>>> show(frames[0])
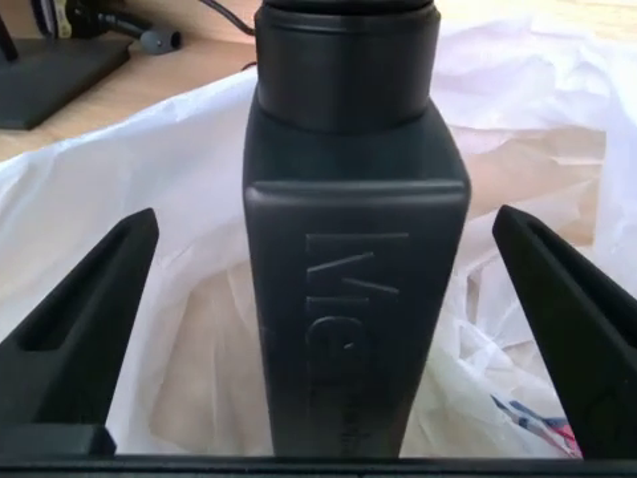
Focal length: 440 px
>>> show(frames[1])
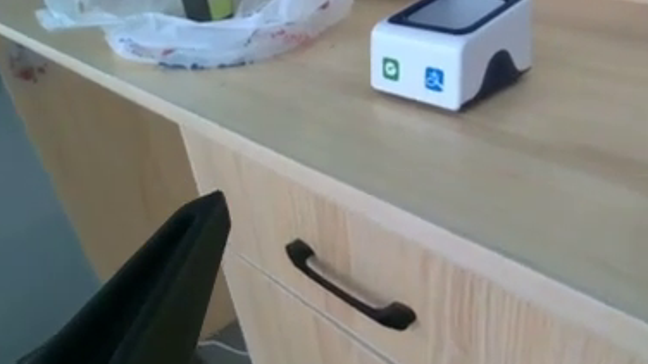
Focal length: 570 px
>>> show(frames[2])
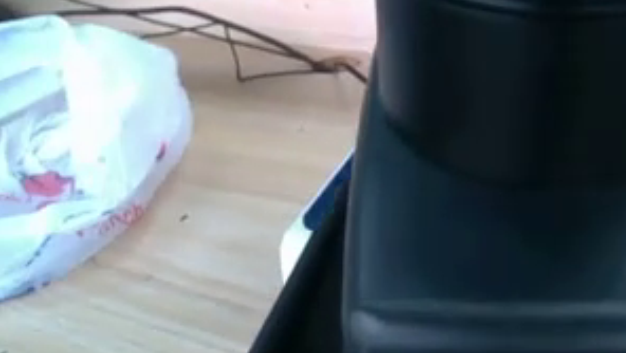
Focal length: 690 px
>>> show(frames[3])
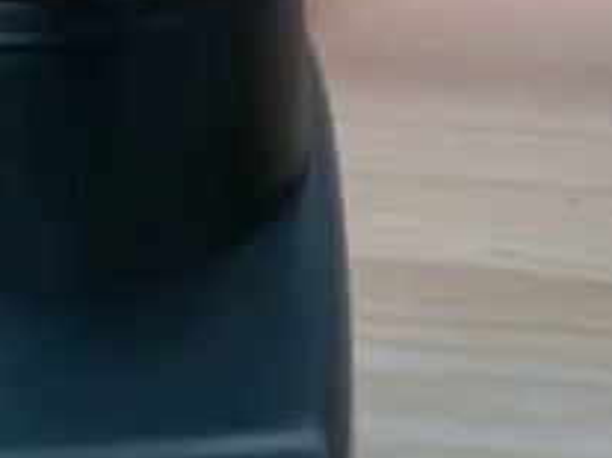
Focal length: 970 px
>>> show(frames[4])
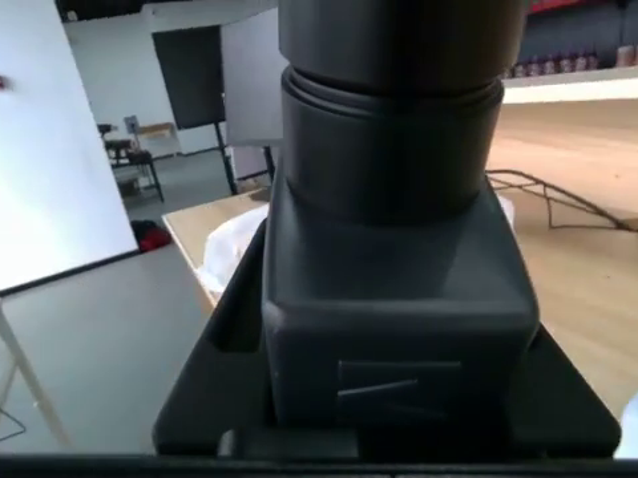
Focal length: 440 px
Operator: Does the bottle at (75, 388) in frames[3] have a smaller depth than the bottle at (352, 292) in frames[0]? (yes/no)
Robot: yes
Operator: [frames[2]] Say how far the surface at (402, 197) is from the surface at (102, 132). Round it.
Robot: about 51 cm
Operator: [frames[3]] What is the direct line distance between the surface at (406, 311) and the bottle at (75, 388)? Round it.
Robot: about 17 cm
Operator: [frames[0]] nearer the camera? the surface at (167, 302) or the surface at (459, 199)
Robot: the surface at (459, 199)
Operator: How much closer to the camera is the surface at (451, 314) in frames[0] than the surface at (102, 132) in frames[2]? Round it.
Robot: 38 cm
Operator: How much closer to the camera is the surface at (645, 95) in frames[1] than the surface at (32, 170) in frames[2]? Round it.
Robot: 16 cm
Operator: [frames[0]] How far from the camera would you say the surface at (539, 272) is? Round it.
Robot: about 10 cm
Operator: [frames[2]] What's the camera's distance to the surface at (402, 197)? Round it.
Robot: about 7 cm
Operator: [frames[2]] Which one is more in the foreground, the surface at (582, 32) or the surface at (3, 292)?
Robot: the surface at (582, 32)
